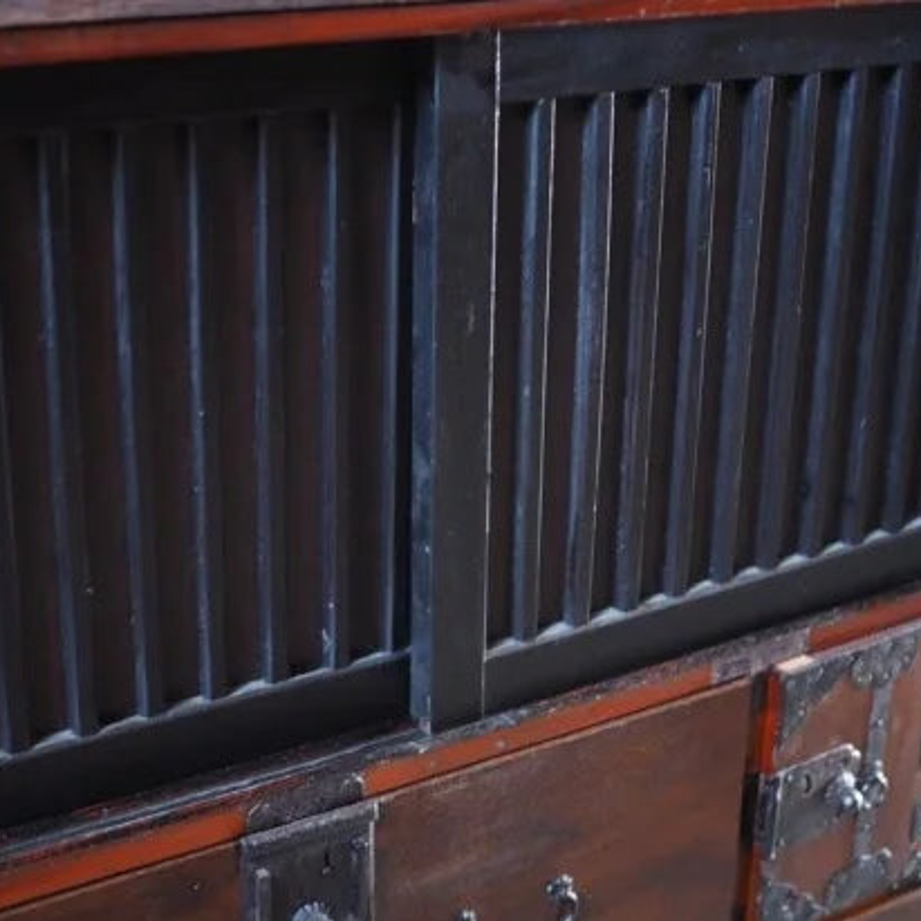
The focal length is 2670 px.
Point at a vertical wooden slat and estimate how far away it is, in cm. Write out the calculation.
Location: (451, 379)
Edge pixels: (444, 722), (458, 43)
Size in pixels = √((458 - 444)² + (722 - 43)²) = 679 px
Physical size ≈ 37.8 cm
Depth = focal length · physical size / size in pixels = 2670 · 37.8 / 679 = 148.6 cm
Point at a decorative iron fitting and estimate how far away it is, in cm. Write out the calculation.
Location: (807, 798)
Edge pixels: (756, 839), (861, 758)
Size in pixels = √((861 - 756)² + (839 - 758)²) = 133 px
Physical size ≈ 8.7 cm
Depth = focal length · physical size / size in pixels = 2670 · 8.7 / 133 = 174.7 cm
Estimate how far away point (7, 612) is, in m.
1.417
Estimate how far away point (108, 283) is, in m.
1.395
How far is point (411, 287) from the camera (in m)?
1.485
